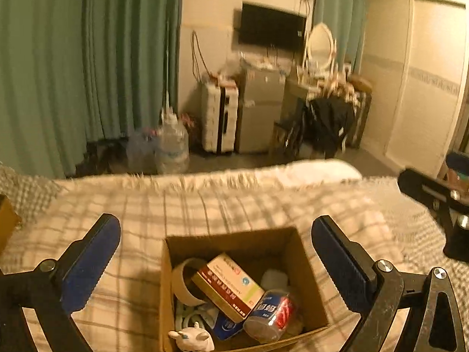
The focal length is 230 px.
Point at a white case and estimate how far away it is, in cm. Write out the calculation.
Location: (219, 102)
Opposite edges: (202, 117), (236, 118)
Size in pixels = √((236 − 202)² + (118 − 117)²) = 34 px
Real size ≈ 29.5 cm
Depth = focal length × real size ÷ size in pixels = 230 × 29.5 ÷ 34 = 199.6 cm
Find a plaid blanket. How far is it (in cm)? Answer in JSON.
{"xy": [118, 321], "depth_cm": 25.6}
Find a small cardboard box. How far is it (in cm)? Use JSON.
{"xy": [261, 250], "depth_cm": 38.4}
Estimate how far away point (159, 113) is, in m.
2.273
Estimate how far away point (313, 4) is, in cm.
207.6
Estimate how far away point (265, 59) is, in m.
2.239
